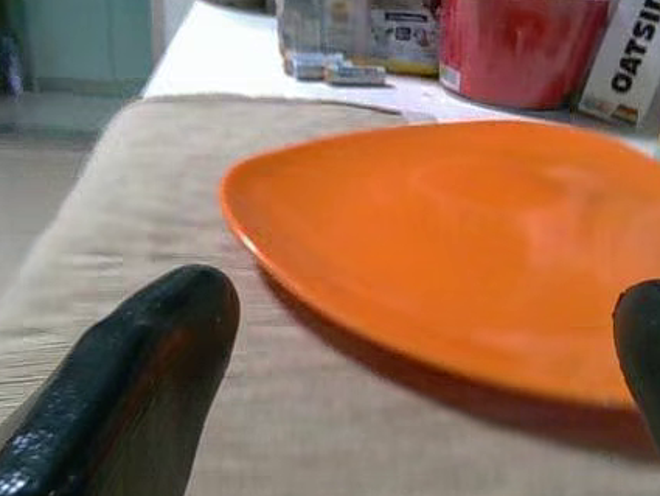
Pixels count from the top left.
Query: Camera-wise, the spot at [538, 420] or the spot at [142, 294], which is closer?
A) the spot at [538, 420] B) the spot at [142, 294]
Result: B
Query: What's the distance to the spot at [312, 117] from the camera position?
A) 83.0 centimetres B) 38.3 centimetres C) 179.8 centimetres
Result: B
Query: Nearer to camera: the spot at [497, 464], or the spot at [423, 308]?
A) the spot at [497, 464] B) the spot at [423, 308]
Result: A
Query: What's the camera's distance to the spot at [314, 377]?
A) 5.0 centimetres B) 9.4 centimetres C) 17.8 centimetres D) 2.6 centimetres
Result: C
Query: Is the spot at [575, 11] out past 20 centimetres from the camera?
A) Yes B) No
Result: A
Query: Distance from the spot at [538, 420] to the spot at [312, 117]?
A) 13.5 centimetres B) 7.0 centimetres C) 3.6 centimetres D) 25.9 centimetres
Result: D
